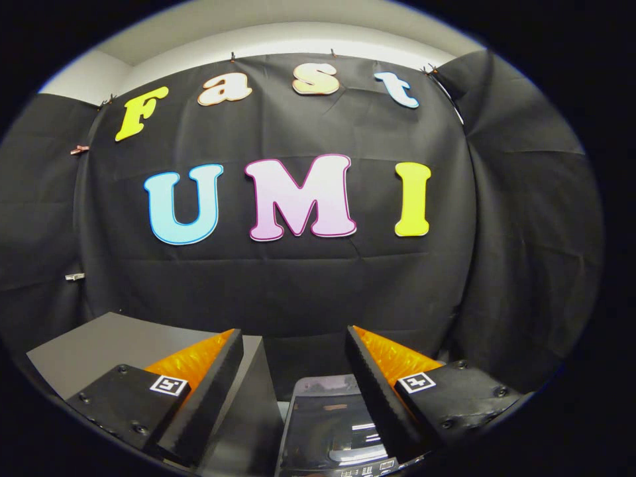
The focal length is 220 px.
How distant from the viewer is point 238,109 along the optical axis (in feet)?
2.14

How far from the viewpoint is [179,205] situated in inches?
26.32

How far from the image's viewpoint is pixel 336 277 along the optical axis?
0.73 m

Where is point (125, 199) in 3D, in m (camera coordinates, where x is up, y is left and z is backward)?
(0.207, 0.811, -0.642)

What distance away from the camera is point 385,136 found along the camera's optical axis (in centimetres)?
70.6

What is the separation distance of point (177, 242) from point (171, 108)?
2.299 ft

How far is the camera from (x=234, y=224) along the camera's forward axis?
689 millimetres

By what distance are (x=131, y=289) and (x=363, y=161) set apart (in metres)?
1.14

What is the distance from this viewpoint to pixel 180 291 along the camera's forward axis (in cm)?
69.4

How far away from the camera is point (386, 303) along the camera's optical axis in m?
0.75

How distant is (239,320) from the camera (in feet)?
2.35

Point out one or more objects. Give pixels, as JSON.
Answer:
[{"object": "grey table", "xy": [103, 348]}, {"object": "washing machine", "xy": [328, 423]}]

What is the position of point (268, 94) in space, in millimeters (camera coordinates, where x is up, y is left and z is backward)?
(652, 169, -653)

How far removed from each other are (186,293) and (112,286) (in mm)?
487

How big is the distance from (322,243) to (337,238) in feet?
0.17
